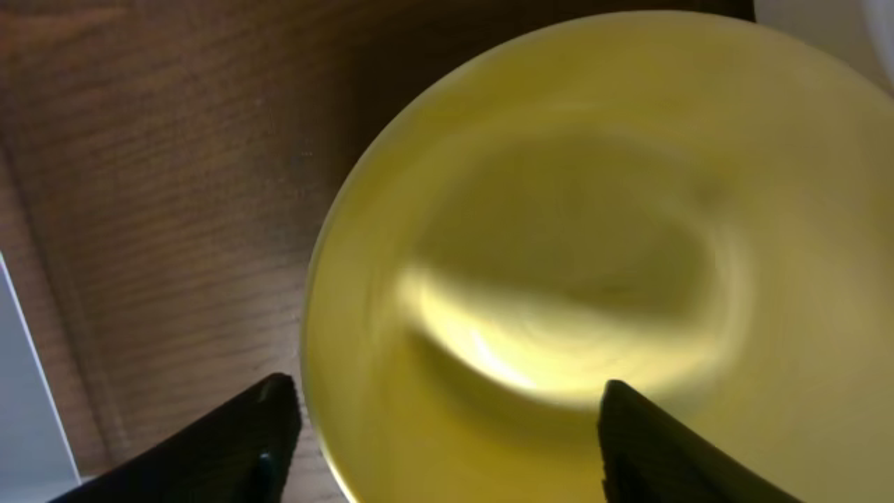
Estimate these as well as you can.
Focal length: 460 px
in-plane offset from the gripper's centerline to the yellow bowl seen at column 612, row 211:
4.4cm to the right / 3.1cm up
